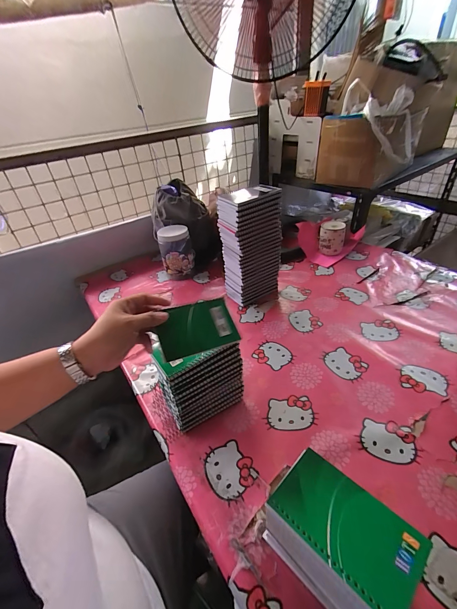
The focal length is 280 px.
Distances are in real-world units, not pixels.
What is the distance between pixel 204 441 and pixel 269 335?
0.951 ft

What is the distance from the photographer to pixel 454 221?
4.974 feet

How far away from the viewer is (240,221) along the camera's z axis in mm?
633

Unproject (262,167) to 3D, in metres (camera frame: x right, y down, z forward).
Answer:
(0.153, -0.617, 1.261)

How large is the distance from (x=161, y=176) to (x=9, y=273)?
1.930 ft

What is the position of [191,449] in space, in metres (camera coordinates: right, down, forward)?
(-0.063, 0.246, 0.476)

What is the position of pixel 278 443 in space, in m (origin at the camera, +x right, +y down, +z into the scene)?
(0.085, 0.235, 0.473)

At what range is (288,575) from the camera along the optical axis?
0.342m

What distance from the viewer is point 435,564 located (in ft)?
1.109

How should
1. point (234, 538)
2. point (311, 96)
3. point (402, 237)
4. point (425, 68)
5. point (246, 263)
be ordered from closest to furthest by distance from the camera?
point (234, 538), point (246, 263), point (425, 68), point (311, 96), point (402, 237)

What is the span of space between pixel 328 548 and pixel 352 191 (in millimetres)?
1046

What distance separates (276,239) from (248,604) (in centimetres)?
66.8

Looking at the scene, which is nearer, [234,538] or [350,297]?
[234,538]

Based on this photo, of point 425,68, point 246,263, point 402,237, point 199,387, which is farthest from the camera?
point 402,237

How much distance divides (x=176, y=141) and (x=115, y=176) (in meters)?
0.258

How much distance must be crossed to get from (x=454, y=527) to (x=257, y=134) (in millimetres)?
1321

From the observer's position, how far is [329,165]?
1.027 m

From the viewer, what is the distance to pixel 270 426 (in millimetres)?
501

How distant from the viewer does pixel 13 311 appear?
876 millimetres

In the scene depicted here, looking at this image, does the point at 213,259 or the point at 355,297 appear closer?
the point at 355,297

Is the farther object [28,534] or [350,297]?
[350,297]

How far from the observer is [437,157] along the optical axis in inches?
49.46

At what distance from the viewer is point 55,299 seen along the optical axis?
36.54 inches
